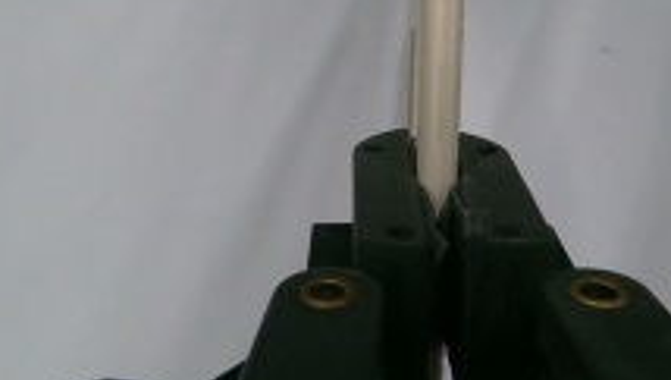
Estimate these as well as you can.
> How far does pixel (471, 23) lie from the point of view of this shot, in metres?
0.245 metres.
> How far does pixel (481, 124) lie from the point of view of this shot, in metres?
0.223 metres.
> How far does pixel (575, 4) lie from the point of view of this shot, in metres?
0.245 metres.
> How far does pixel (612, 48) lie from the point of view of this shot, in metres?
0.234 metres.
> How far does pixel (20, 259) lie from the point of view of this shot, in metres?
0.214 metres.
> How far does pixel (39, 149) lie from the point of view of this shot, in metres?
0.234 metres.
